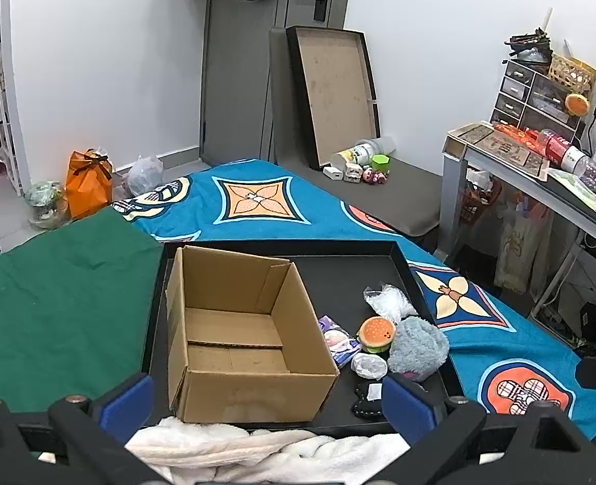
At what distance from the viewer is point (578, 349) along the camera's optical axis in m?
0.79

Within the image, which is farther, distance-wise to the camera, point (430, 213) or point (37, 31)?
point (37, 31)

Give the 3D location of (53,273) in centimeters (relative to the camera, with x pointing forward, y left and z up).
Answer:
(55.1, 40.3, -4.3)

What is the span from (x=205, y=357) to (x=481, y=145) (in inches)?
23.00

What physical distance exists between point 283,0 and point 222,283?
1.24 metres

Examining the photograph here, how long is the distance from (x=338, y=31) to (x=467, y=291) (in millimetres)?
847

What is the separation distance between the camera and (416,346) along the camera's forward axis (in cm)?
45.3

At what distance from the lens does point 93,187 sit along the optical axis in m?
1.33

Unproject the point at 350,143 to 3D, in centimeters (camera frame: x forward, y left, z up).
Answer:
(113.4, -15.8, 29.7)

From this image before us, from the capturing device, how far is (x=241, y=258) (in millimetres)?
484

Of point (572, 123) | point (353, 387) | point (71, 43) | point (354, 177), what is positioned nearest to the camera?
point (353, 387)

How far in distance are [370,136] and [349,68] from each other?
22.9 cm

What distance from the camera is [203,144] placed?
1940mm

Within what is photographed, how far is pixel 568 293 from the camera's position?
0.91 m

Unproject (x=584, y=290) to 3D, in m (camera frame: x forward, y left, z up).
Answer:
(0.911, -0.848, -0.113)

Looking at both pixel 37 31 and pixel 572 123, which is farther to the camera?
pixel 37 31

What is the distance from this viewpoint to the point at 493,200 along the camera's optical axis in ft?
2.82

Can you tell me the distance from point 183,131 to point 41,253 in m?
1.34

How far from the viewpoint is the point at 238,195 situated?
80.5 cm

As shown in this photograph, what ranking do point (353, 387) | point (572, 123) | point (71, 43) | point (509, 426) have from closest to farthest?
point (509, 426) → point (353, 387) → point (572, 123) → point (71, 43)

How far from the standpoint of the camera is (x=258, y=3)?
53.19 inches

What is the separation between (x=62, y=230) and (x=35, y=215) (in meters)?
0.85

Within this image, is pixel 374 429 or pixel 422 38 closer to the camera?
pixel 374 429
